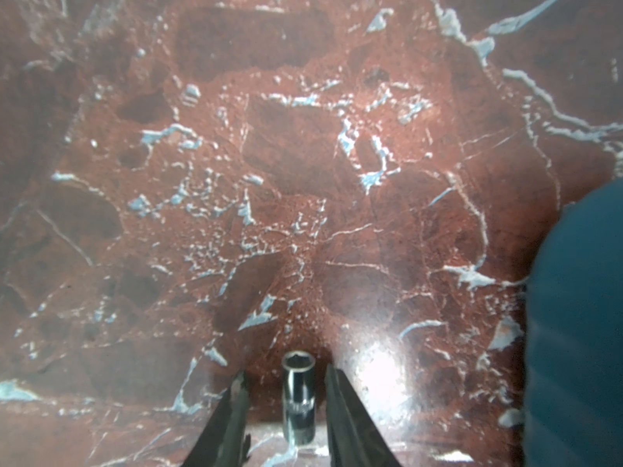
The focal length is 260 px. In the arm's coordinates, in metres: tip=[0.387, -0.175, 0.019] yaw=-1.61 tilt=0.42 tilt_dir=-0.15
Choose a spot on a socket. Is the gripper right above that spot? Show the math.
Socket: pixel (297, 396)
Going straight down, the gripper lands at: (289, 380)
Offset right in the image: about 0.002 m
Offset up in the image: about -0.001 m
Image right, in the arm's axes = (cos(yaw), sin(yaw)) = (cos(-1.61), sin(-1.61)) = (-0.039, -0.999)
Image up, in the arm's axes = (-sin(yaw), cos(yaw)) = (0.999, -0.039)
Move = offset right * image right + offset up * image up = 0.002 * (-0.039, -0.999) + (-0.001) * (0.999, -0.039) = (-0.001, -0.002) m
Target = tip + move = (0.387, -0.175) + (-0.001, -0.002) = (0.386, -0.177) m
Length of the move = sqrt((-0.001)^2 + (-0.002)^2) = 0.002 m
Lined up (within 0.02 m)? 0.002 < 0.02, so yes
